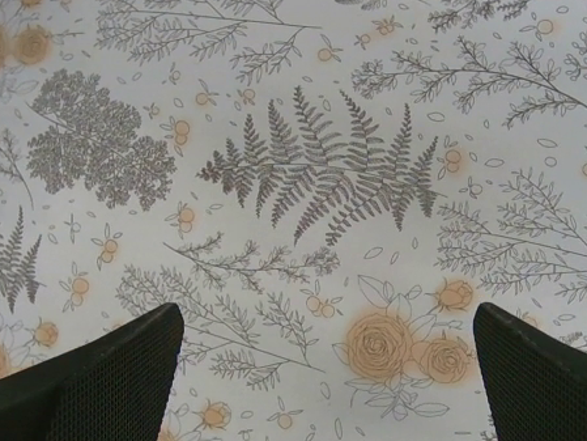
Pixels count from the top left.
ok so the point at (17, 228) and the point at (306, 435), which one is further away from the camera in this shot the point at (17, 228)
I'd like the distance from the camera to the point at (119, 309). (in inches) 14.2 inches
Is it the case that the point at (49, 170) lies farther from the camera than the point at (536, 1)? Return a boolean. true
